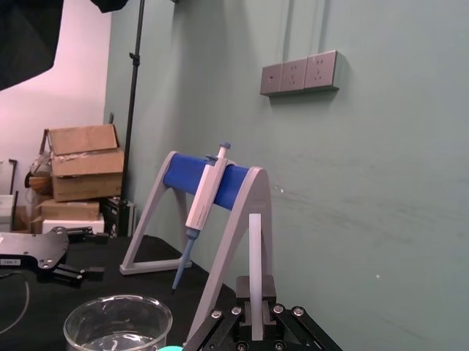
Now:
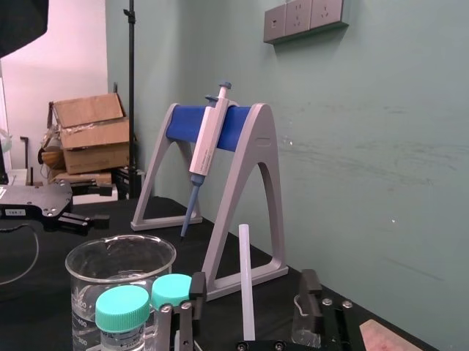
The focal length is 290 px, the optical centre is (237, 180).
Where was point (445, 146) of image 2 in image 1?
[426, 209]
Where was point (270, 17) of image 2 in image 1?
[267, 73]
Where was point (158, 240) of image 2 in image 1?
[156, 303]
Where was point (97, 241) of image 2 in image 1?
[94, 302]
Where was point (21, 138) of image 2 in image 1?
[10, 161]
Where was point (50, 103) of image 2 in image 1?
[46, 130]
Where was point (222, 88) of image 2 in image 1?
[222, 148]
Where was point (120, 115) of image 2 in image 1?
[114, 146]
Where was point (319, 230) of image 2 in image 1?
[306, 279]
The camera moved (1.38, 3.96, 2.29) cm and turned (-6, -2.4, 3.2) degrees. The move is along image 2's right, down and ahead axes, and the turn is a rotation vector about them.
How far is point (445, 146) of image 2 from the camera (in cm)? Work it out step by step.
Same point in image 1: (426, 209)
Lens distortion: small
Without the rotation = (426, 209) rotated by (6, 2.4, -3.2) degrees = (444, 168)
Shift in y = 168 - 146 = 22 px
Pixels from centre = 168 - 180 = -12 px
Depth = (focal length * move down - pixels from centre * move ahead) / shift = (290 * 3.96 - (-12) * 2.29) / 22 = (1148.4 - (-27.48)) / 22 = 1175.88 / 22 = 53.4 cm
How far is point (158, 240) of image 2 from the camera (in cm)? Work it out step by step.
Same point in image 1: (156, 303)
Lens distortion: small
Without the rotation = (156, 303) rotated by (6, 2.4, -3.2) degrees = (178, 271)
Shift in y = 271 - 240 = 31 px
Pixels from centre = 271 - 180 = 91 px
Depth = (focal length * move down - pixels from centre * move ahead) / shift = (290 * 3.96 - 91 * 2.29) / 31 = (1148.4 - 208.39) / 31 = 940.01 / 31 = 30.3 cm
